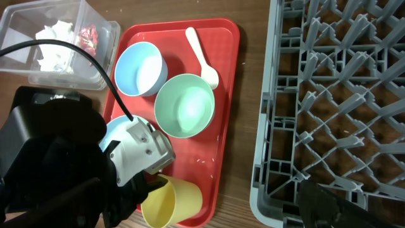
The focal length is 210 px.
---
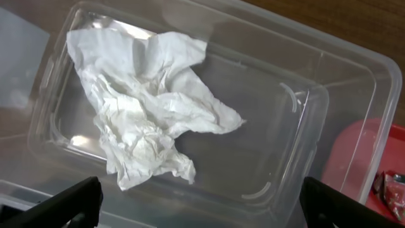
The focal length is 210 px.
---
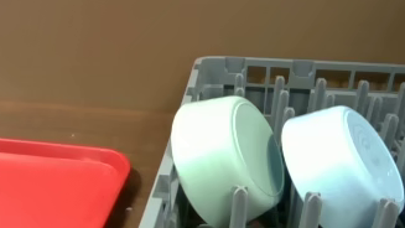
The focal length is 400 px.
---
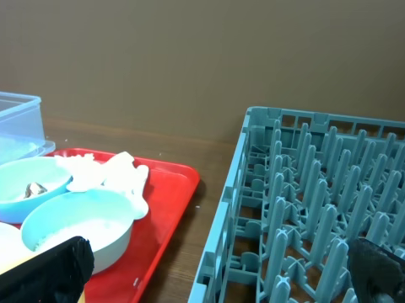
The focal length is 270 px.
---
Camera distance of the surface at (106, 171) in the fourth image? 44.0 centimeters
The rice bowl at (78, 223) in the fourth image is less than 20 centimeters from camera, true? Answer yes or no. no
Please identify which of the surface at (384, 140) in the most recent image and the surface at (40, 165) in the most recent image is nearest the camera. the surface at (40, 165) in the most recent image
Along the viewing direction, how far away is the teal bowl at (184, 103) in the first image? 42.3 centimeters
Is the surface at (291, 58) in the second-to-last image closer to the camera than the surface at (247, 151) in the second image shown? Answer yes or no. no
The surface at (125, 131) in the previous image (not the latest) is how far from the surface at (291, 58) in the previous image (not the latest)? 26.3 centimeters
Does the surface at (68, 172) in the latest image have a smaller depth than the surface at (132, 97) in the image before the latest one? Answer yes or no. yes
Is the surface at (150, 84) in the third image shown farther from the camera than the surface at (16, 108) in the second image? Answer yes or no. yes
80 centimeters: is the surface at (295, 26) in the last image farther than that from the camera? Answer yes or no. no
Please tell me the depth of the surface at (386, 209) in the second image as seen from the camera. 25.7 centimeters
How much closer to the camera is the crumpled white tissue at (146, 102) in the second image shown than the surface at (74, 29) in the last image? 40.3 centimeters
